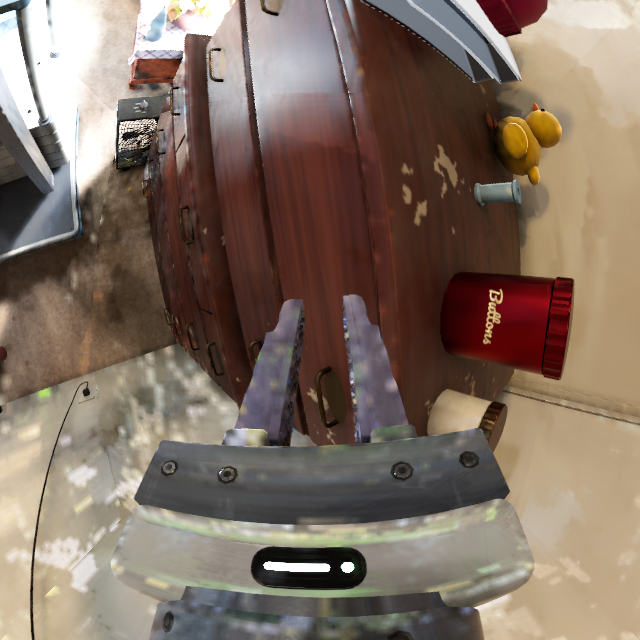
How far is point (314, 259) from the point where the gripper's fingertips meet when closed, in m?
0.160

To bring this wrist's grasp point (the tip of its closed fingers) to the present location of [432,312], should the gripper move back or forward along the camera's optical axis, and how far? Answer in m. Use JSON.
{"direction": "forward", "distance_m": 0.108}

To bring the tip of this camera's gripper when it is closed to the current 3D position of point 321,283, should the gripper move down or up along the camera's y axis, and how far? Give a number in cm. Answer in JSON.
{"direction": "up", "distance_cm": 3.5}

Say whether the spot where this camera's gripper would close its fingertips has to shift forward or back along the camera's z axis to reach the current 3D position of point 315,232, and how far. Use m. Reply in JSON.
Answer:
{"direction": "forward", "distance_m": 0.133}

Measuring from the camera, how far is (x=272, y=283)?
407 mm

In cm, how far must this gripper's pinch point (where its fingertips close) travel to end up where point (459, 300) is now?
17.5

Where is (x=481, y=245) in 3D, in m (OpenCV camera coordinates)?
(0.222, -0.103, 0.347)

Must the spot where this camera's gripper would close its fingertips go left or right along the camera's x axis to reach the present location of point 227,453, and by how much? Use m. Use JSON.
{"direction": "left", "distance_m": 0.024}

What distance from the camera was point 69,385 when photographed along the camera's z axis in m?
1.004

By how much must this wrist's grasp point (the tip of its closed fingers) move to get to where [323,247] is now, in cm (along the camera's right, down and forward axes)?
(0.1, -7.1, 13.0)

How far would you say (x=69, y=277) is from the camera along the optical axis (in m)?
1.028

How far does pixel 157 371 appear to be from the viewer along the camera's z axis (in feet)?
3.543

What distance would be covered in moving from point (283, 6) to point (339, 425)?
0.571 m

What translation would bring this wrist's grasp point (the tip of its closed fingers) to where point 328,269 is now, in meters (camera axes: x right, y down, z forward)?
(0.007, -0.048, 0.134)

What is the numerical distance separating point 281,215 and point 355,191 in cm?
13.0

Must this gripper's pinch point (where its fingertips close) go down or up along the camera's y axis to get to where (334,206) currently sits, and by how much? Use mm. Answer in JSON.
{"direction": "up", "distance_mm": 105}

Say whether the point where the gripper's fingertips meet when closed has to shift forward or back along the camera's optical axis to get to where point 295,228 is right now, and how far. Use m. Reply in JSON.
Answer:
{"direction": "forward", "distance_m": 0.159}

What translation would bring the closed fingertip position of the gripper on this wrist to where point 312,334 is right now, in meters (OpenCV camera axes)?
(-0.012, 0.024, 0.194)

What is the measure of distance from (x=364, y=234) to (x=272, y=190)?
0.164 metres

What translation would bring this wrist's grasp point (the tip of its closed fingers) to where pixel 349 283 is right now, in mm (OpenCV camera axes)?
(27, -30, 115)
